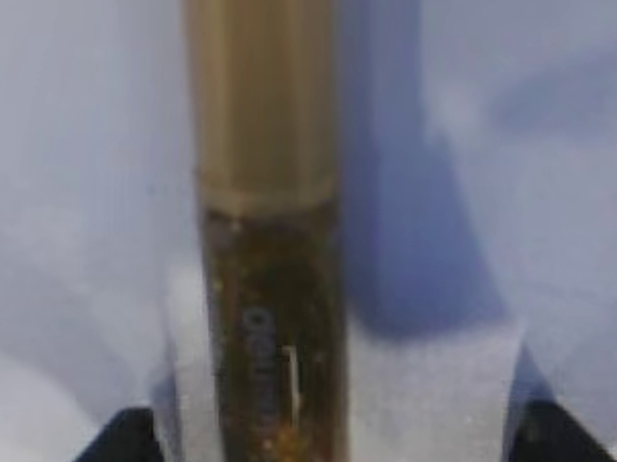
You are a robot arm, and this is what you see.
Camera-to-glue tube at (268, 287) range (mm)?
About 97 mm from the camera.
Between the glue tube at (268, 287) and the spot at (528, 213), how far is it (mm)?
I get 28 mm.
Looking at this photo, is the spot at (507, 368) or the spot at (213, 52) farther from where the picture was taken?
That would be the spot at (507, 368).
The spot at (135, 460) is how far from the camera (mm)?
It's roughly 103 mm from the lens.
